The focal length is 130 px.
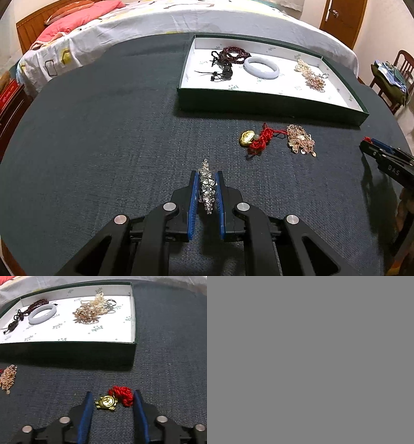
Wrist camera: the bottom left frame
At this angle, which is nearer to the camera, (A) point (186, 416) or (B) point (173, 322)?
(A) point (186, 416)

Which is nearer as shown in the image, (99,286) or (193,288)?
(99,286)

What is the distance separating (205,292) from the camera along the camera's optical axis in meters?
0.359

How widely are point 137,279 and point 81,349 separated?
42.0 centimetres

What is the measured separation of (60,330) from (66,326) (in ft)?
0.042

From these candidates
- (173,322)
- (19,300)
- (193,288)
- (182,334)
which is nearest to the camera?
(182,334)

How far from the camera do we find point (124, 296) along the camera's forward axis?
0.271 m

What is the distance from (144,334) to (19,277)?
96.7cm

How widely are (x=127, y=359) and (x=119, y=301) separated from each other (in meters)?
0.171

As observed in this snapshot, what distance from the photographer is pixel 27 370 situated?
0.532 ft

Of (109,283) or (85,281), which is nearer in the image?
(109,283)

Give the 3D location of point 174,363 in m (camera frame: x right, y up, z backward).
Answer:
(0.089, -0.004, -0.146)

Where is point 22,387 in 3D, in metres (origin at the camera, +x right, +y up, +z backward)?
(-0.106, -0.035, -0.144)

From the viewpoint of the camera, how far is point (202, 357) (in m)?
0.146

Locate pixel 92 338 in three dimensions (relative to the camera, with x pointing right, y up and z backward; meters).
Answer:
(-0.016, 0.032, -0.186)

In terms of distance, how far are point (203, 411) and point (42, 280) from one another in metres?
0.677

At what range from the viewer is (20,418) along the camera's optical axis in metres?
0.117

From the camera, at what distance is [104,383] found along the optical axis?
0.138 m

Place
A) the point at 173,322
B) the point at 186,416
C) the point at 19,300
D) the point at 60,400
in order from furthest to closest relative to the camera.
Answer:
the point at 19,300, the point at 173,322, the point at 60,400, the point at 186,416

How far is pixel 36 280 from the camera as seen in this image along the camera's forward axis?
0.469 m

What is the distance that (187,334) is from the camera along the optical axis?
17.9cm

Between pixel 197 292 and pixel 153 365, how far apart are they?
0.479 metres

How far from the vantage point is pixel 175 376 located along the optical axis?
0.133 metres
